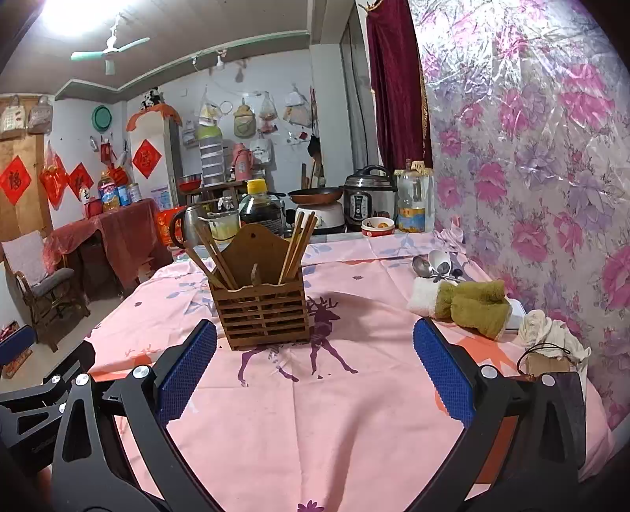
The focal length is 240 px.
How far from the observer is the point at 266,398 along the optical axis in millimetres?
279

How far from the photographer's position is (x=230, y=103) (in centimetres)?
219.5

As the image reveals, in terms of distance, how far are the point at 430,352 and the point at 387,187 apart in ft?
3.30

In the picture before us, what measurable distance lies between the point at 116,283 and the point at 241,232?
1843 mm

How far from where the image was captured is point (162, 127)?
1.92 m

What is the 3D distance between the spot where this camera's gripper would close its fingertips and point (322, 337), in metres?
0.28

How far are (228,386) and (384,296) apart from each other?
343 mm

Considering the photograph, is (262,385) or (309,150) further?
(309,150)

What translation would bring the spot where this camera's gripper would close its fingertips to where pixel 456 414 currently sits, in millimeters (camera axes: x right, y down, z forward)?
(49, 21, -69)

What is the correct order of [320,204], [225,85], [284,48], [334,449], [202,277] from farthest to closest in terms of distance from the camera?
[225,85] → [284,48] → [320,204] → [202,277] → [334,449]

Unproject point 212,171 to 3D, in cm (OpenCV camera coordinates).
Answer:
(-100.2, -78.3, 211.5)

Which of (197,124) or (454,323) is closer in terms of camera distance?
(454,323)

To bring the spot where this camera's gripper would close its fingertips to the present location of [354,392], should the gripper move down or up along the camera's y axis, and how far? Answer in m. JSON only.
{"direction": "down", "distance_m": 0.147}

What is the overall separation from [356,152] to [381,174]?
1.38m

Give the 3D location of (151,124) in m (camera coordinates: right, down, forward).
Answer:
(-1.767, -1.368, 1.887)

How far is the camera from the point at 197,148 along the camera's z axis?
2321mm

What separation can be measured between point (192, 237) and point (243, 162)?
130.3 centimetres

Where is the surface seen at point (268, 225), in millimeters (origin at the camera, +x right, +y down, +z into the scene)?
(-78, -44, 398)

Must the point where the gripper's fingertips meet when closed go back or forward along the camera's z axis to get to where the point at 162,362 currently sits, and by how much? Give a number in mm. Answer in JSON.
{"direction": "back", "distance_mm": 55}

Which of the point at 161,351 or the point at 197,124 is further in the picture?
the point at 197,124

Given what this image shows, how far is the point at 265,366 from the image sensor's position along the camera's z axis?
13.32 inches

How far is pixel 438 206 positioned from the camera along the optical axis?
2.489 ft

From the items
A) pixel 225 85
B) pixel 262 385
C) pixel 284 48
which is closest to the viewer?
pixel 262 385

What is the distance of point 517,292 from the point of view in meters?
0.41

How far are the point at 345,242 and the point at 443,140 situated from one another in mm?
471

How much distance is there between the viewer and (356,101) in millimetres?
2102

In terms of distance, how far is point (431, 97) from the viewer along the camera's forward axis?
593 mm
